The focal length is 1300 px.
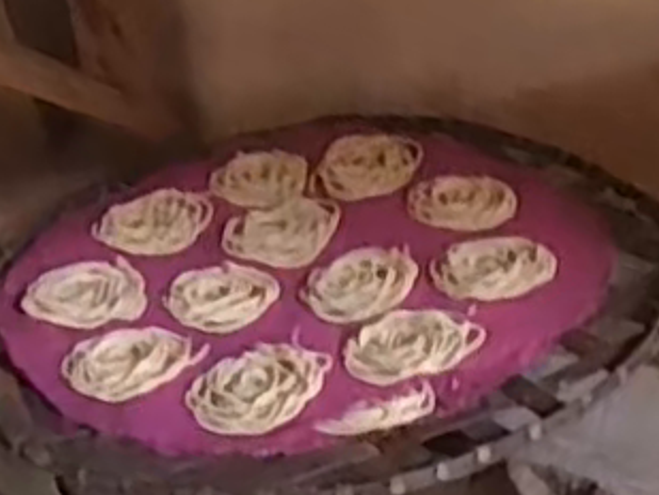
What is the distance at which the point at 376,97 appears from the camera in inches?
48.71

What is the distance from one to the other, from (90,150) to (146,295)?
35.1 cm

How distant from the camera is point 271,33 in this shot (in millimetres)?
1238

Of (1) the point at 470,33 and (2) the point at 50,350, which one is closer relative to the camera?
(2) the point at 50,350

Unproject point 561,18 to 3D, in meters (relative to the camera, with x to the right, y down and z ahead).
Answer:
(0.206, -0.204, 1.137)

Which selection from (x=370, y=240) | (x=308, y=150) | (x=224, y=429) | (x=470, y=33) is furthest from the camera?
(x=470, y=33)

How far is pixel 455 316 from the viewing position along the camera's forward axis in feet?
2.36

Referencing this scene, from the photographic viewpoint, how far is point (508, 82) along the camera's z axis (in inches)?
46.33

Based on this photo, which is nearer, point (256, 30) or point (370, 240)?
point (370, 240)

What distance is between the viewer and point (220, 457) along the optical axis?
64.1 cm

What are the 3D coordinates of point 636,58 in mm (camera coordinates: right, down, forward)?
(268, -165, 1115)

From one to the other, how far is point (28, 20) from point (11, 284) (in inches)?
18.25

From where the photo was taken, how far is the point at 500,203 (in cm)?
83.5

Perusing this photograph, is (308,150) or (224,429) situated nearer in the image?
(224,429)

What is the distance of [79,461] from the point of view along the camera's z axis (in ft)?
2.11

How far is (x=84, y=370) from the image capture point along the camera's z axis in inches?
27.66

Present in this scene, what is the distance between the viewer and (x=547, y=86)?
1.16m

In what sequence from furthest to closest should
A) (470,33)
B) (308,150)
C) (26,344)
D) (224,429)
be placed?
(470,33)
(308,150)
(26,344)
(224,429)

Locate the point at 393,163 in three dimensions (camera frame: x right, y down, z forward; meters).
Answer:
(0.044, -0.058, 0.894)

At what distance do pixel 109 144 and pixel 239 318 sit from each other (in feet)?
1.34

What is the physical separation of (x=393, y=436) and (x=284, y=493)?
0.07 metres

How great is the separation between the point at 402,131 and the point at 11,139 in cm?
56.6

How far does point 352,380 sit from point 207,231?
19.9 cm
